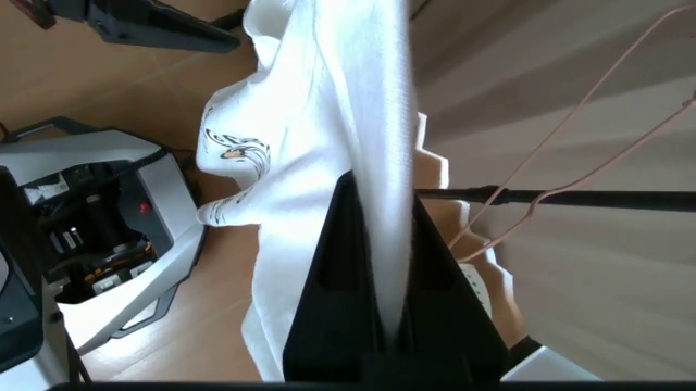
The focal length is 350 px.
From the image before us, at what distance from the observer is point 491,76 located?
952 millimetres

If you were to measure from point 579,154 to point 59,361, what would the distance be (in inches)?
37.90

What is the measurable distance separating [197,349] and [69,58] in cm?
104.6

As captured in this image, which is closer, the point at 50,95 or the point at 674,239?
the point at 674,239

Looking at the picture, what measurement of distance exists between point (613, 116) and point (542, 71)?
0.622 ft

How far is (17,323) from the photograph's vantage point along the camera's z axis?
34.7cm

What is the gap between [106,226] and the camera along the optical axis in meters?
0.920

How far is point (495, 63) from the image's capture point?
91.2 centimetres

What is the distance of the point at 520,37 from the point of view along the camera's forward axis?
79.8cm

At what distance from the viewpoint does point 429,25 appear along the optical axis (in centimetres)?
107.4

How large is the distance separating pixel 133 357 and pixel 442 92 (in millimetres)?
1411

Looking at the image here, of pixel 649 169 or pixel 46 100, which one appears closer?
pixel 649 169

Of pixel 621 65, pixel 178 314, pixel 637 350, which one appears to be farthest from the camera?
pixel 178 314

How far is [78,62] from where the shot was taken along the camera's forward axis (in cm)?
105.4

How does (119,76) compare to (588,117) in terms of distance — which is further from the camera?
(119,76)

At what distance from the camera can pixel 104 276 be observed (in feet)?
3.135

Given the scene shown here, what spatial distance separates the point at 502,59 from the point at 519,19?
118 mm

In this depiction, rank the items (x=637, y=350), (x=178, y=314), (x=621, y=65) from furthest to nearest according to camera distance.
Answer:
(x=178, y=314) > (x=637, y=350) > (x=621, y=65)

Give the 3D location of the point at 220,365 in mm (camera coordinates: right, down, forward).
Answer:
(-464, 622, 1273)

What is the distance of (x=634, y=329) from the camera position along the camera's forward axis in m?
0.866

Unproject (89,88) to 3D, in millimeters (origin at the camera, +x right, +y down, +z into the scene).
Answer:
(-801, -339, 1068)

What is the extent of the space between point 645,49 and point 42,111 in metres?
1.496

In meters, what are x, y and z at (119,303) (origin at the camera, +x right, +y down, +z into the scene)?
(-0.594, 0.280, 0.900)
